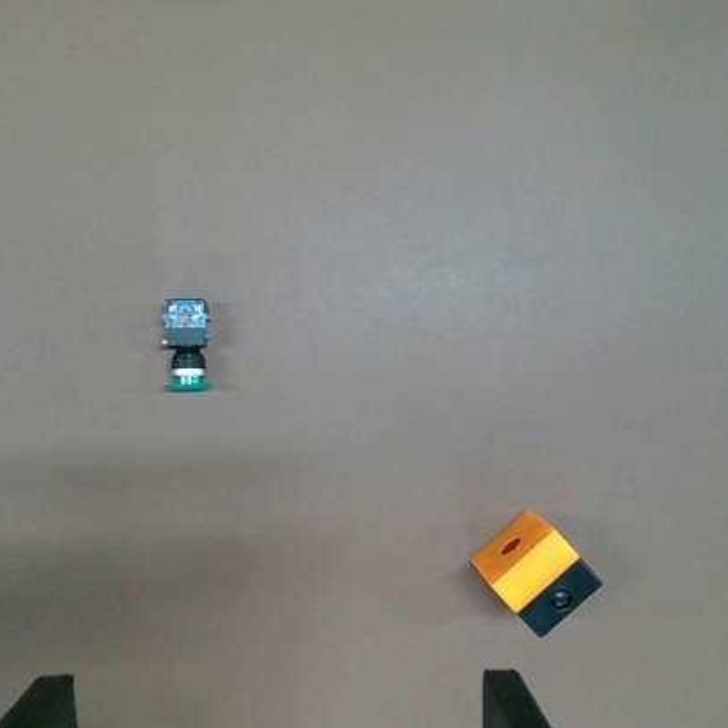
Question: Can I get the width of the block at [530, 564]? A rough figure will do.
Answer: Looks like 9 cm.

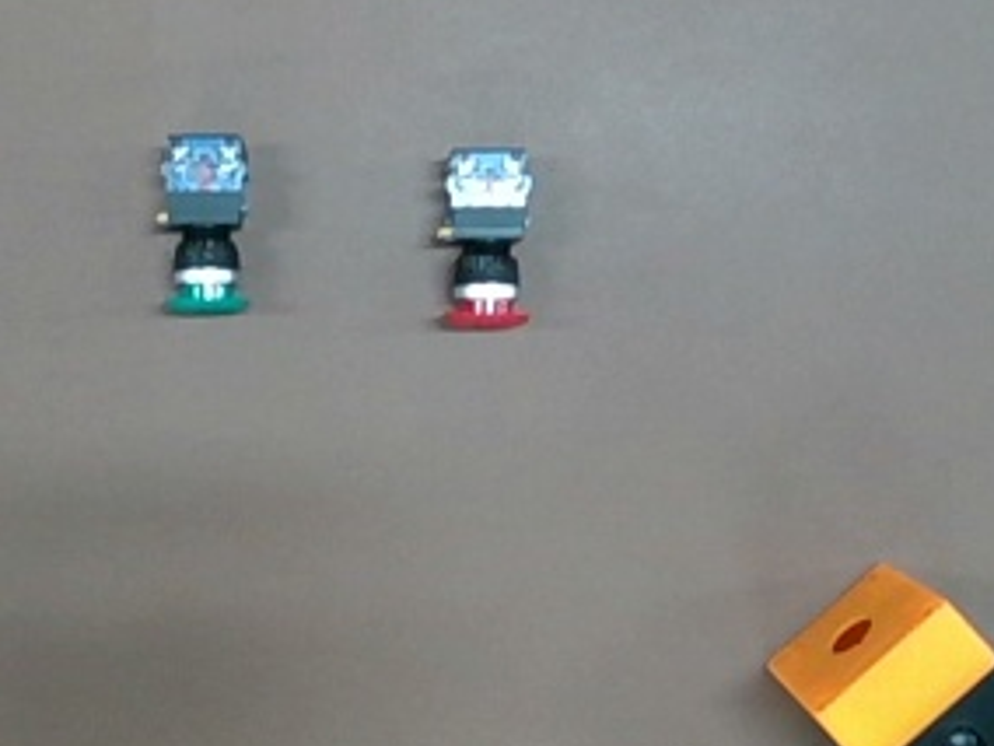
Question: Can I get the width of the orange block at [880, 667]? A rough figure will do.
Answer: Looks like 7 cm.

